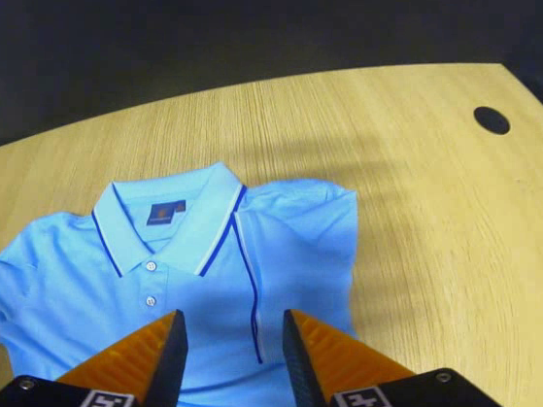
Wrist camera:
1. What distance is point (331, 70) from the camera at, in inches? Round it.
16 in.
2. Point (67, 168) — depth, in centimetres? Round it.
36 cm.
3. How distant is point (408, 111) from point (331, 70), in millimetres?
130 mm.
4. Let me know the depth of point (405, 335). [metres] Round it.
0.21 m.
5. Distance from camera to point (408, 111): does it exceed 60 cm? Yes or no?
No.
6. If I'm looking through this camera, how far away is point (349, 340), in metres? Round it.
0.12 m.
